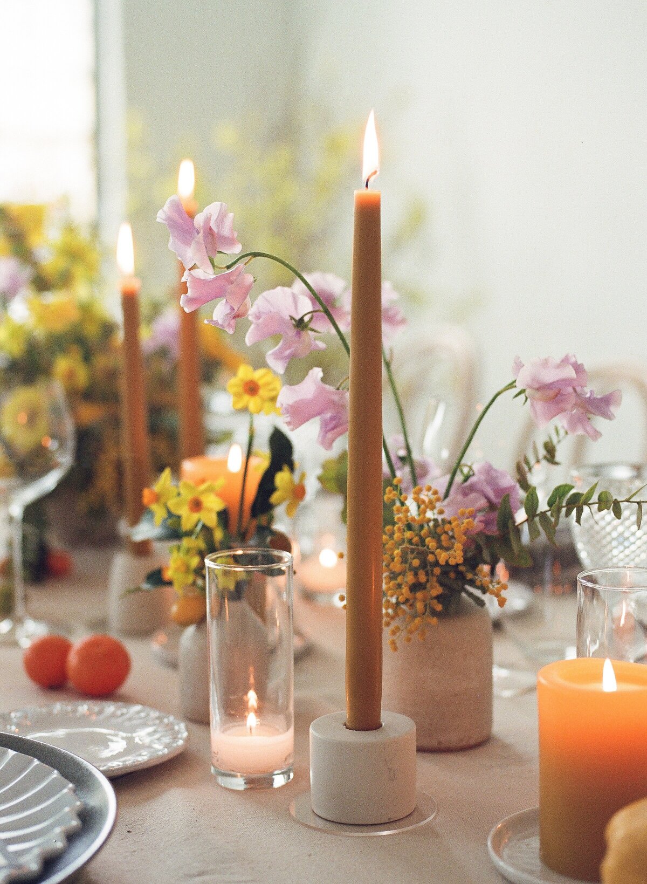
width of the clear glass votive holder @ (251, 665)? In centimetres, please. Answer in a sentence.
Side to side, the width of the clear glass votive holder @ (251, 665) is about 4.5 centimeters.

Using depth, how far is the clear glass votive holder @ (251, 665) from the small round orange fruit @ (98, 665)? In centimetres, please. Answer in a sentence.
The distance of the clear glass votive holder @ (251, 665) from the small round orange fruit @ (98, 665) is about 19.3 centimeters.

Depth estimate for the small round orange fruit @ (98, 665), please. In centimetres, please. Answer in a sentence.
The small round orange fruit @ (98, 665) lies at roughly 99.6 centimeters from the camera.

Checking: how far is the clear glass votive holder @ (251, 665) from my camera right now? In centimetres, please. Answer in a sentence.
The camera is separated from the clear glass votive holder @ (251, 665) by 83.8 centimeters.

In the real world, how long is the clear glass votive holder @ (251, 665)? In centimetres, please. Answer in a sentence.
The maximum extent of the clear glass votive holder @ (251, 665) is roughly 13.2 centimeters.

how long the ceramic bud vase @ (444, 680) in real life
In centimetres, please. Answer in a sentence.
The object referred to as the ceramic bud vase @ (444, 680) is roughly 9.2 centimeters long.

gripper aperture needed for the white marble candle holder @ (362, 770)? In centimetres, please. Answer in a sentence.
For the white marble candle holder @ (362, 770), the width is 5.4 centimeters.

